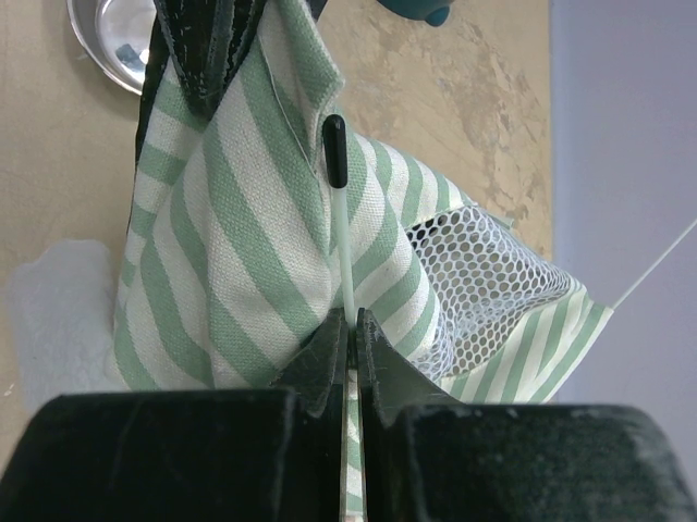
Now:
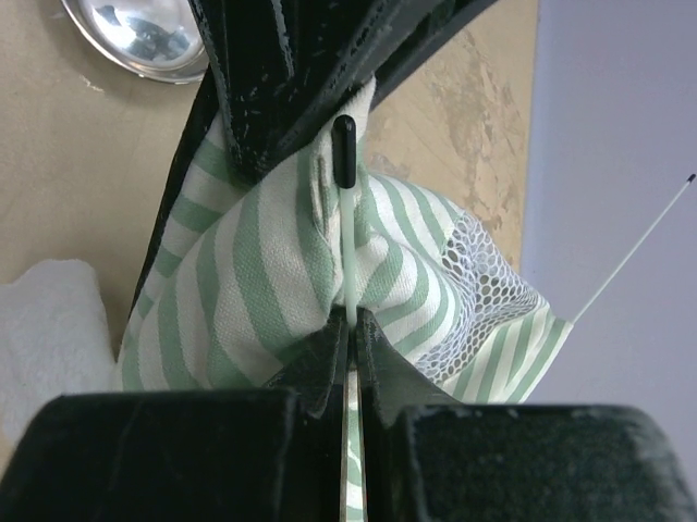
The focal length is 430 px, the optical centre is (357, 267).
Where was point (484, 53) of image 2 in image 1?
[493, 44]
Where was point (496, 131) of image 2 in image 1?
[513, 119]
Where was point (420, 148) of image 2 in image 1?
[433, 143]
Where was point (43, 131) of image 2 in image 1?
[74, 157]
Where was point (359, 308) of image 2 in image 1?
moved
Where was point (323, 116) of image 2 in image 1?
moved
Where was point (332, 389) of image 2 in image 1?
on the gripper
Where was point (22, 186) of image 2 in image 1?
[59, 207]
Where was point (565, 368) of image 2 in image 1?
[611, 358]
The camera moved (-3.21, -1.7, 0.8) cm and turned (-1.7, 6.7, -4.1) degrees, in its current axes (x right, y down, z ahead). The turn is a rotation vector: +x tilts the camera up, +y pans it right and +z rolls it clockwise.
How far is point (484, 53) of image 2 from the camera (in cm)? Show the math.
In image 1: (493, 44)
Lens distortion: small
Without the rotation = (493, 44) rotated by (1.7, -6.7, 4.1) degrees = (457, 43)
Shift in x = 457 − 484 = -27 px
Pixels from centre = 457 − 357 = 100 px
Depth = (focal length × move right − pixels from centre × move ahead) ÷ shift = (430 × (-3.21) − 100 × 0.8) ÷ (-27) = (-1380.3 − 80) ÷ (-27) = -1460.3 ÷ (-27) = 54.1 cm
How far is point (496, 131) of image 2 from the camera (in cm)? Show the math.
In image 1: (513, 119)
Lens distortion: small
Without the rotation = (513, 119) rotated by (1.7, -6.7, 4.1) degrees = (470, 120)
Shift in x = 470 − 496 = -26 px
Pixels from centre = 470 − 357 = 113 px
Depth = (focal length × move right − pixels from centre × move ahead) ÷ shift = (430 × (-3.21) − 113 × 0.8) ÷ (-26) = (-1380.3 − 90.4) ÷ (-26) = -1470.7 ÷ (-26) = 56.6 cm
